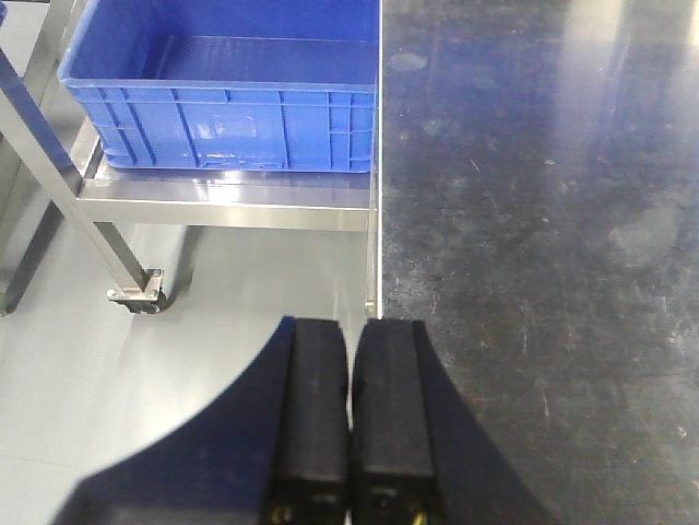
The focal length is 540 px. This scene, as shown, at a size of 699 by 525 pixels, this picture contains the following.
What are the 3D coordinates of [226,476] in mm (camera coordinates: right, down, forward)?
(-14, 30, 68)

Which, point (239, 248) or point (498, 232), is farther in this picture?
point (239, 248)

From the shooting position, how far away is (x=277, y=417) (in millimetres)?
82

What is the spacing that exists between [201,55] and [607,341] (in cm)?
90.2

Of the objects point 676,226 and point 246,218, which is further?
point 246,218

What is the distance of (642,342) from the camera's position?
24.6 centimetres

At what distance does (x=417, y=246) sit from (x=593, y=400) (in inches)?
4.09

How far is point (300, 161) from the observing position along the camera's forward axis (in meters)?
0.81

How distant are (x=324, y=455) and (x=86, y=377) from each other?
1141 millimetres

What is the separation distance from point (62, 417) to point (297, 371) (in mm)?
1115

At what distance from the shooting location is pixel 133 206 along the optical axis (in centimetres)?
80.0

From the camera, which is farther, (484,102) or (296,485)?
(484,102)

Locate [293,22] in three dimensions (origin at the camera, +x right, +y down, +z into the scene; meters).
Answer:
(-0.080, -0.384, 0.971)

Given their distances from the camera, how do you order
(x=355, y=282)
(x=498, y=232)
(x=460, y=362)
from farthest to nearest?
(x=355, y=282) > (x=498, y=232) > (x=460, y=362)

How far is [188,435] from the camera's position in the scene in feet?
0.25

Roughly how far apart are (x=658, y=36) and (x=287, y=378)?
1.278 ft

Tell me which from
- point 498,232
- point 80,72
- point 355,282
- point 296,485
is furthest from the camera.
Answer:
point 355,282

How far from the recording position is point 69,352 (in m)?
1.11

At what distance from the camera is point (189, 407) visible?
1.04 m

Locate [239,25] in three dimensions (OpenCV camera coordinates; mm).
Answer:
(-178, -383, 984)

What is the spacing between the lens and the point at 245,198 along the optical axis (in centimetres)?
79.5

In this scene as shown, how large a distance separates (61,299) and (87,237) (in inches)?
14.58

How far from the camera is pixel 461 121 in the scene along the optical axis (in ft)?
1.07
